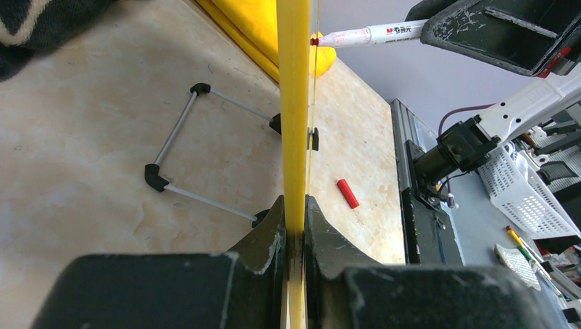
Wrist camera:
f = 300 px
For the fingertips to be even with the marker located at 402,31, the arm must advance 8 centimeters.
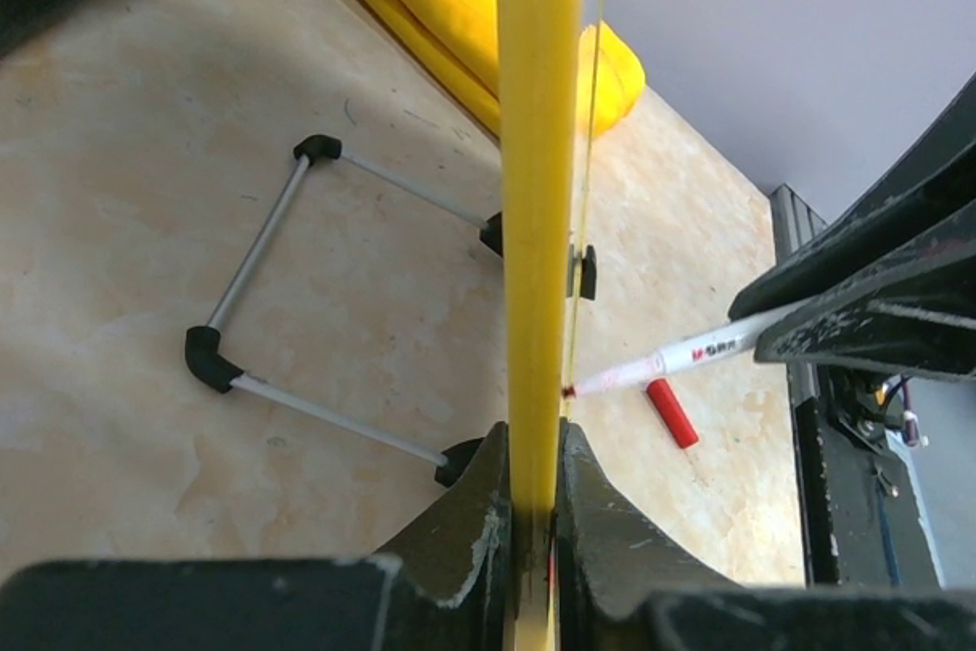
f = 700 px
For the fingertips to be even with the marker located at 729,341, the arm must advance 6 centimeters.
